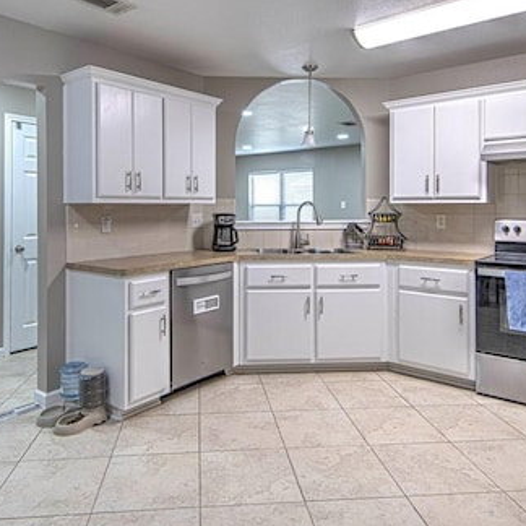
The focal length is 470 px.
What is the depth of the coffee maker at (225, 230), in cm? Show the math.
Endpoints: (225, 212), (225, 251)
Physical size ≈ 32.3 cm
Apparent size = 251 − 212 = 39 px
Depth = focal length × physical size ÷ apparent size = 470 × 32.3 ÷ 39 = 389.3 cm
